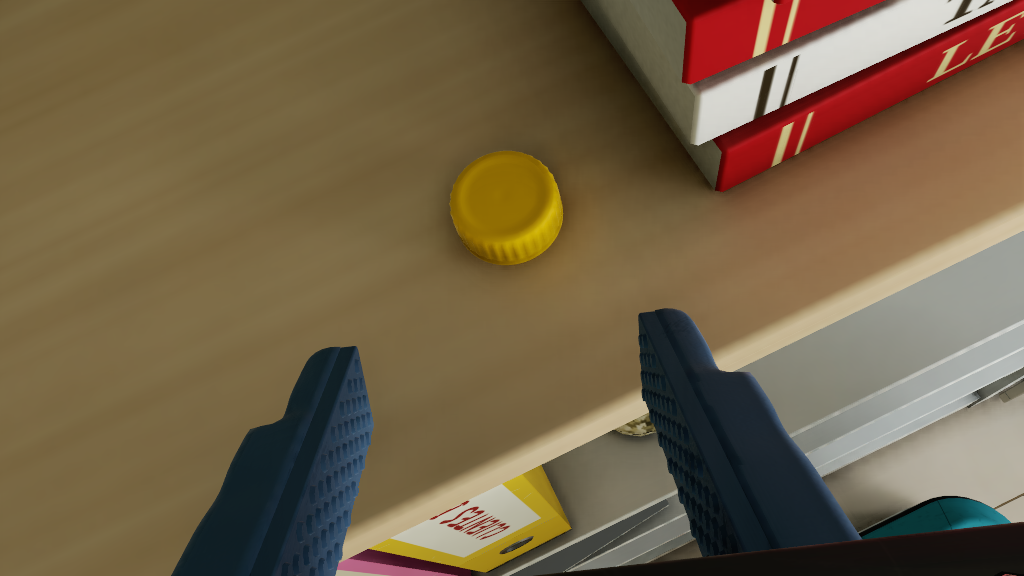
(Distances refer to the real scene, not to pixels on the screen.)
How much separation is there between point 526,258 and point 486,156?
0.103 feet

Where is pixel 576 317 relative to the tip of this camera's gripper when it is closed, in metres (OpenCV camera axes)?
(0.020, -0.009, 0.047)

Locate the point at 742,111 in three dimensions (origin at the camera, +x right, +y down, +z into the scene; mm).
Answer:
(57, -44, 191)

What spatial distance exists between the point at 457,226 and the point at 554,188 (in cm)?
2.9

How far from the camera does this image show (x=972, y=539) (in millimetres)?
72

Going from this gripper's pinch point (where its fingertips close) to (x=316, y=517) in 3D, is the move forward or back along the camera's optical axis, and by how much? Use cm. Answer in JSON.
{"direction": "back", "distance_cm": 4.5}

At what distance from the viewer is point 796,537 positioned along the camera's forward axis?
0.092m

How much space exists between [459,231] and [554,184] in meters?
0.030

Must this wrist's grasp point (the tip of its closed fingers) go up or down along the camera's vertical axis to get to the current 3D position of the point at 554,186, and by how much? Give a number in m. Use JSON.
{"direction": "up", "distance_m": 0.046}

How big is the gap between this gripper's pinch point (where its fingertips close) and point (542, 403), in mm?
43

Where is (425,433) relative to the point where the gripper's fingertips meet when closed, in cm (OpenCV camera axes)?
(-2.1, 2.1, 4.2)

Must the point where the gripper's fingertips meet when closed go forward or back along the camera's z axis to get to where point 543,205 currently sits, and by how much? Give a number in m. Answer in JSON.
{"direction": "forward", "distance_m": 0.047}

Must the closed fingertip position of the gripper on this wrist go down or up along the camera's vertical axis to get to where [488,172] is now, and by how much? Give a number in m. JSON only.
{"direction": "up", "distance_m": 0.050}

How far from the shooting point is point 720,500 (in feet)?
0.334

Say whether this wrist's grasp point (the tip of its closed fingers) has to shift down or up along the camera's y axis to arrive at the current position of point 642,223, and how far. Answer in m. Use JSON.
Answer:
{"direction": "up", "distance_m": 0.036}

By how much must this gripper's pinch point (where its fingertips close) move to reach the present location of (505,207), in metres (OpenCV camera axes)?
(0.000, -0.040, 0.049)

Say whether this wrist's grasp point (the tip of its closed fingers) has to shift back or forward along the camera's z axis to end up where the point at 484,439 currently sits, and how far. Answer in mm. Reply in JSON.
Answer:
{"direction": "forward", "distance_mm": 38}

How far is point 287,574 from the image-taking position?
3.96 inches

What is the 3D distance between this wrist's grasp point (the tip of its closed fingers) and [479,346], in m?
0.049

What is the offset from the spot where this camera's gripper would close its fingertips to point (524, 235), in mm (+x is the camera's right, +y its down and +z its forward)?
(5, -32, 45)
